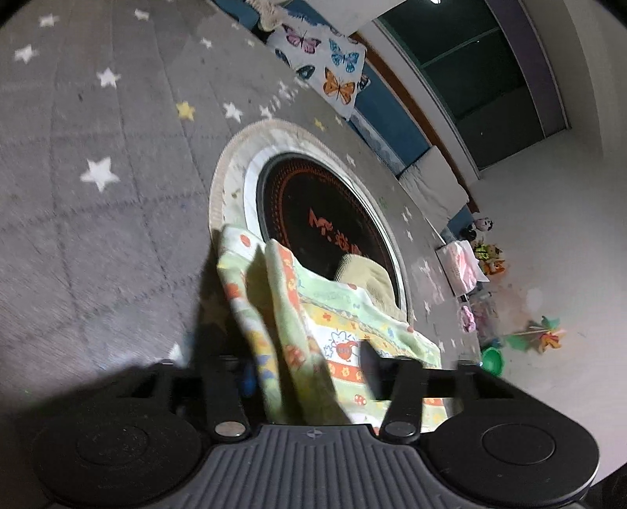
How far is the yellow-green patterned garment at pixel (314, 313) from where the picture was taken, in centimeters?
18.5 cm

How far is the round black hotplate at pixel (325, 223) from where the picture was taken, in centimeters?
29.9 cm

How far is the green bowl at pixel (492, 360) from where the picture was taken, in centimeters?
175.1 cm

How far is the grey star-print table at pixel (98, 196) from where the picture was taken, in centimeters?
11.9 cm

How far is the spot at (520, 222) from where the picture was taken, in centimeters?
215.5 cm

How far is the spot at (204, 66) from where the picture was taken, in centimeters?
23.3 cm

